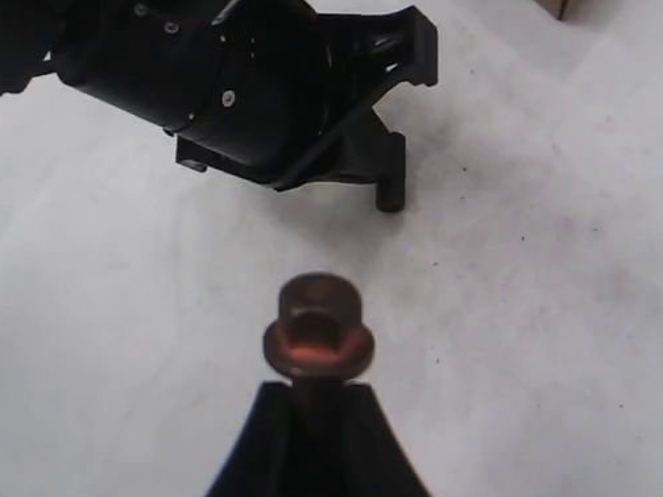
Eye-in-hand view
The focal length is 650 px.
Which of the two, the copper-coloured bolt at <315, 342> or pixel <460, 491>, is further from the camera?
pixel <460, 491>

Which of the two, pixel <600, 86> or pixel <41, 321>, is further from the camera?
pixel <41, 321>

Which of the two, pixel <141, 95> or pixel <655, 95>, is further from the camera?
pixel <655, 95>

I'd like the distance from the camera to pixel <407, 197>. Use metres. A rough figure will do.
0.33 m

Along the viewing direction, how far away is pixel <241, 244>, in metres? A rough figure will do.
0.35 m

